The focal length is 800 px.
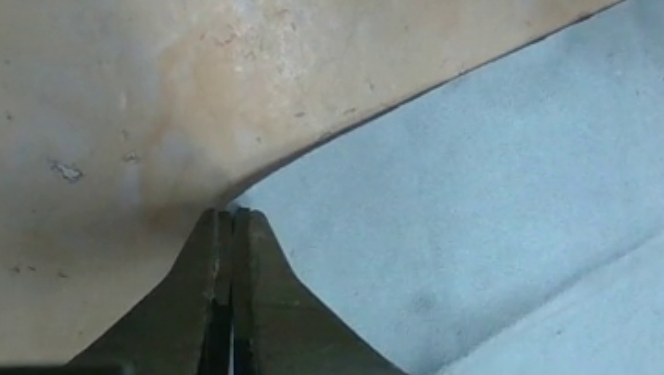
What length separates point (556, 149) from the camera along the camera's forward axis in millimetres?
192

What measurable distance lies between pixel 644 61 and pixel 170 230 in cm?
12.2

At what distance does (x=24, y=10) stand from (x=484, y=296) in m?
0.12

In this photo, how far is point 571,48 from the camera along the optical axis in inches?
7.31

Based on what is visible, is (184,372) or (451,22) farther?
(451,22)

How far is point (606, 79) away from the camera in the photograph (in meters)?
0.19

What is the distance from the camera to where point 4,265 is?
0.440 ft

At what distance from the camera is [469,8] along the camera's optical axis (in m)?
0.17

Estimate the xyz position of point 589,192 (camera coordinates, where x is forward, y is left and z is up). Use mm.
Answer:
(200, -61, -1)

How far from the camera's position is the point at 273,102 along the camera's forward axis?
0.15 m

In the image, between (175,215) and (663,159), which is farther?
(663,159)

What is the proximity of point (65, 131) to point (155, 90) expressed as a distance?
0.058 feet

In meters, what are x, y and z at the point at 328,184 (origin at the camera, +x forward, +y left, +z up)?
(0.163, 0.001, 0.001)

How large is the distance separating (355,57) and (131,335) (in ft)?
0.29

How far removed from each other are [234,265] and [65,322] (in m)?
0.05

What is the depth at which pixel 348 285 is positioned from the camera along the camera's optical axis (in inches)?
6.78

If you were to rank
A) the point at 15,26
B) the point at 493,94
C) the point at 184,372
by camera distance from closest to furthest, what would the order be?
the point at 184,372, the point at 15,26, the point at 493,94

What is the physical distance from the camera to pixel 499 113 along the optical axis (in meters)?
0.18

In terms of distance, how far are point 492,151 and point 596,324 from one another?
0.06 m

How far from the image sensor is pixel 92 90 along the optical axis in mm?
134

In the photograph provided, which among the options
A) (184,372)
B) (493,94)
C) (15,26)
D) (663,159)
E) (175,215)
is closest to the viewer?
(184,372)

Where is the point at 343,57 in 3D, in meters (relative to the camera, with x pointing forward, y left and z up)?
(0.157, -0.002, 0.026)
